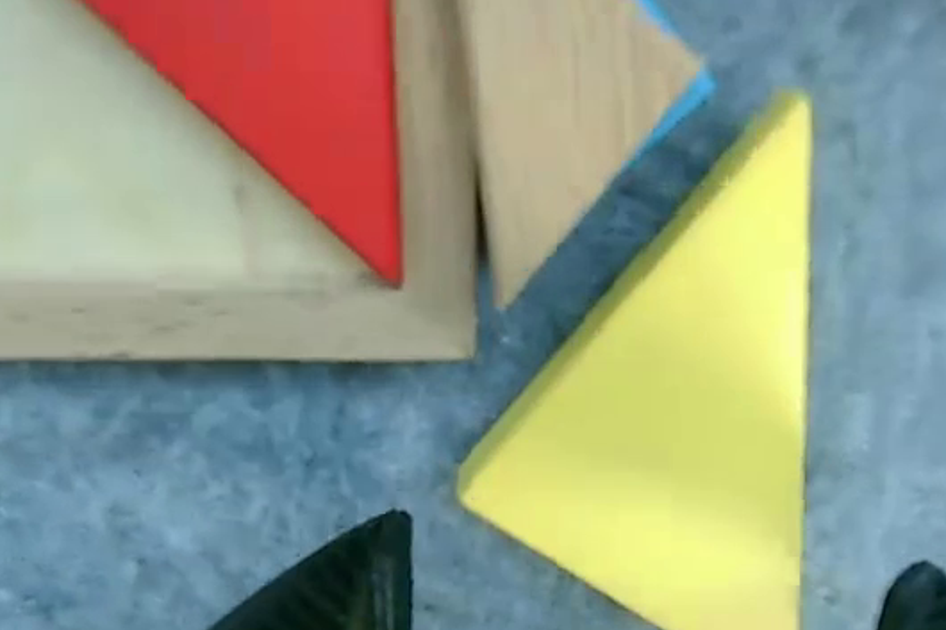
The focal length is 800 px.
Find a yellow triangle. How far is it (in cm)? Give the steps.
Location: (643, 464)
Opposite edges: (525, 391), (804, 398)
Size in the image = sqrt((804 - 525)^2 + (398 - 391)^2) = 279 px
True size ≈ 3.7 cm
Distance from the camera = focal length * true size / size in the image = 800 * 3.7 / 279 = 10.6 cm
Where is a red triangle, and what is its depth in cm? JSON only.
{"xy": [273, 41], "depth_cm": 9.1}
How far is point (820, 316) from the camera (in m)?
0.115
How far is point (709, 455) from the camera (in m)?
0.113
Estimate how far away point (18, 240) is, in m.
0.106
